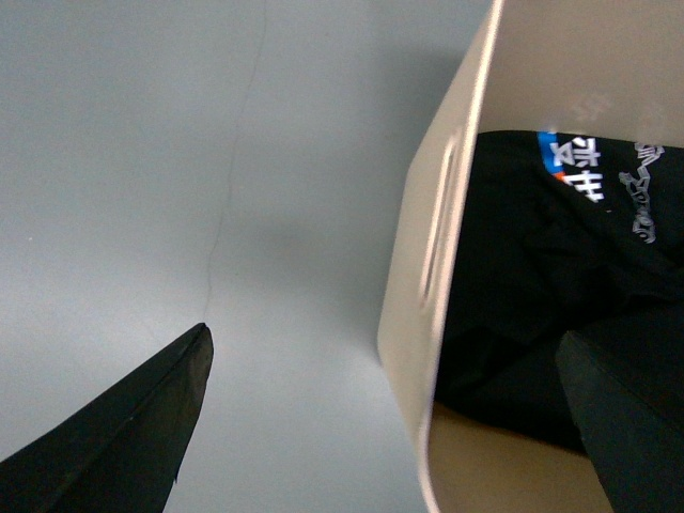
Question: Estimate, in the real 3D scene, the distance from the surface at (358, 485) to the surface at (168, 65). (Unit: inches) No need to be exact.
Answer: Roughly 16 inches.

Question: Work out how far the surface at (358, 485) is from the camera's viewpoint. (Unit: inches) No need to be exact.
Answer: Roughly 14 inches.

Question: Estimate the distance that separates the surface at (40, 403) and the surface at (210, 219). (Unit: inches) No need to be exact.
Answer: Roughly 8 inches.

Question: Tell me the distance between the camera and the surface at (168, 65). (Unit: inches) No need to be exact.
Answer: Roughly 15 inches.

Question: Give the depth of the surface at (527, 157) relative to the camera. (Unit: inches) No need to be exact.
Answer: Roughly 13 inches.

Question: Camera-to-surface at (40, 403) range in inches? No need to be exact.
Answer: Roughly 14 inches.

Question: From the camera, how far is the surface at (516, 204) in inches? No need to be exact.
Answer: Roughly 13 inches.

